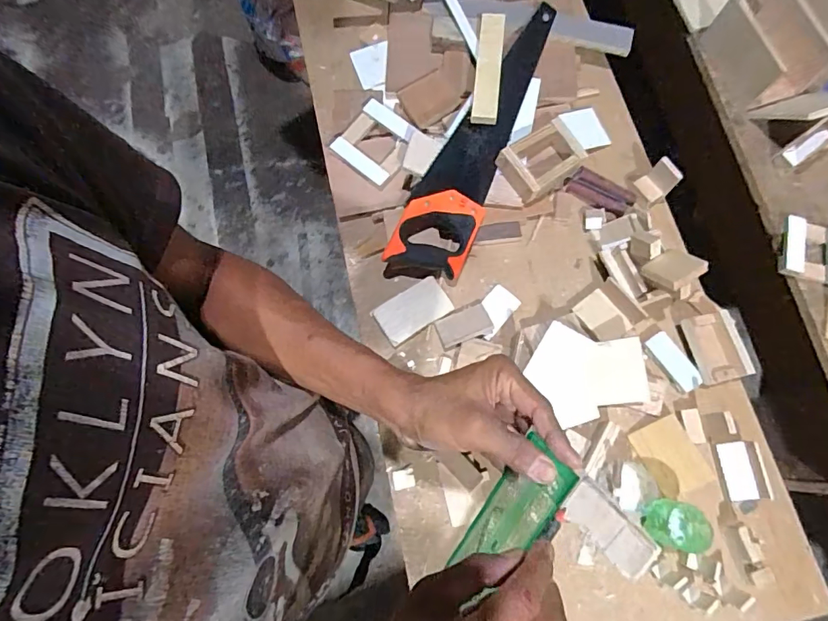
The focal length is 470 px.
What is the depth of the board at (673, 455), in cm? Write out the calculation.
Endpoints: (648, 424), (695, 490)
True size: about 11.2 cm
Size in pixels = sqrt((695 - 648)^2 + (490 - 424)^2) = 81 px
Depth = focal length * true size / size in pixels = 470 * 11.2 / 81 = 65.0 cm
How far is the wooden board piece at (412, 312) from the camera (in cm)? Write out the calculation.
Endpoints: (381, 330), (443, 290)
True size: about 11.2 cm
Size in pixels = sqrt((443 - 381)^2 + (330 - 290)^2) = 74 px
Depth = focal length * true size / size in pixels = 470 * 11.2 / 74 = 71.1 cm
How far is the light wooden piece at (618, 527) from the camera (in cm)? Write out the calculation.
Endpoints: (571, 492), (649, 568)
True size: about 6.7 cm
Size in pixels = sqrt((649 - 571)^2 + (568 - 492)^2) = 109 px
Depth = focal length * true size / size in pixels = 470 * 6.7 / 109 = 28.9 cm
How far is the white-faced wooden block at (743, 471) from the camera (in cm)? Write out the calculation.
Endpoints: (733, 441), (752, 501)
True size: about 8.6 cm
Size in pixels = sqrt((752 - 733)^2 + (501 - 441)^2) = 63 px
Depth = focal length * true size / size in pixels = 470 * 8.6 / 63 = 64.2 cm
